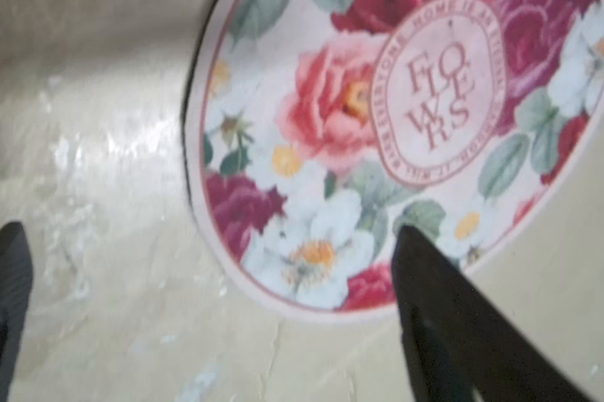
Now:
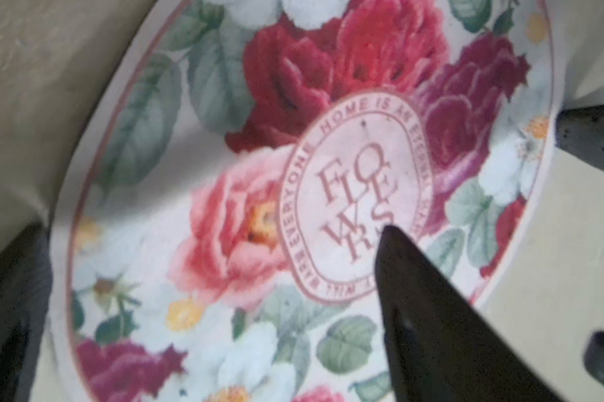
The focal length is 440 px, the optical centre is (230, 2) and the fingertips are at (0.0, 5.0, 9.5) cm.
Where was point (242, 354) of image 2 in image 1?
[331, 214]
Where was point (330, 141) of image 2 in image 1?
[420, 36]
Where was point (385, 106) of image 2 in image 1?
[470, 9]
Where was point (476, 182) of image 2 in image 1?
[545, 92]
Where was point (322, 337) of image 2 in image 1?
[399, 215]
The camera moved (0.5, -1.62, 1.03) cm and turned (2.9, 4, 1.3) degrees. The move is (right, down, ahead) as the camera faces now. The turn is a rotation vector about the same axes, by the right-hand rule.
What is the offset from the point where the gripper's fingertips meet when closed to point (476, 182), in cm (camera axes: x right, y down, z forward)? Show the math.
Same point in image 1: (545, 92)
Lens distortion: small, but non-square pixels can throw off triangulation
Depth by eye ≈ 14.4 cm
Right of the camera ≈ 8.1 cm
Down from the camera ≈ 5.5 cm
Offset = (right, down, depth) - fingertips = (8.1, 5.5, 14.4) - (0.0, 5.0, 9.5) = (8.1, 0.5, 4.9) cm
Between the fingers? no
